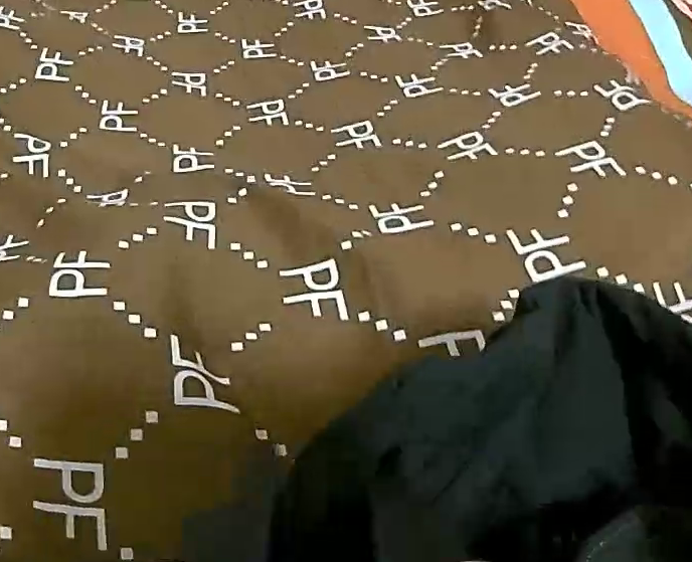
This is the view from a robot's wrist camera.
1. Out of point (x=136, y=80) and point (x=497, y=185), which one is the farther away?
Point (x=136, y=80)
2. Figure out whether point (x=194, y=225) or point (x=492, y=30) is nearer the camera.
Point (x=194, y=225)
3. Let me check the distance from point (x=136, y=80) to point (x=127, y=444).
0.311 m
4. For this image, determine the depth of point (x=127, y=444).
0.202 m
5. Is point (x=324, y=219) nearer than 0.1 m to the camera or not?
No
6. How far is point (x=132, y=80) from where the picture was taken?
0.419 m
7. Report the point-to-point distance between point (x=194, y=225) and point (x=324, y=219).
0.063 m
